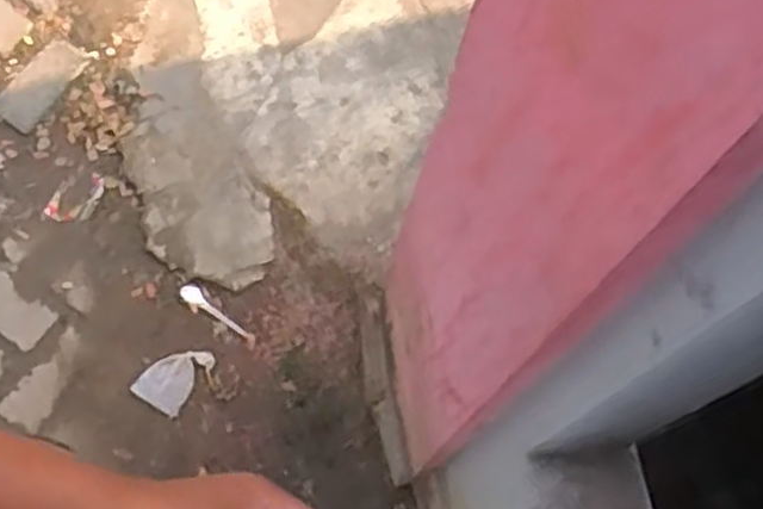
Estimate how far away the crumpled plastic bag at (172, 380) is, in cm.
155.4
